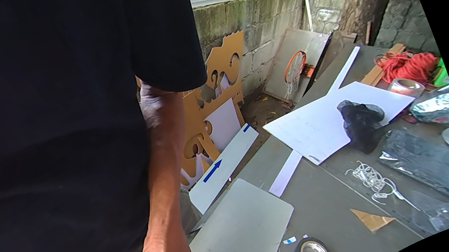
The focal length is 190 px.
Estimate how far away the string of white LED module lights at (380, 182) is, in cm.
45.0
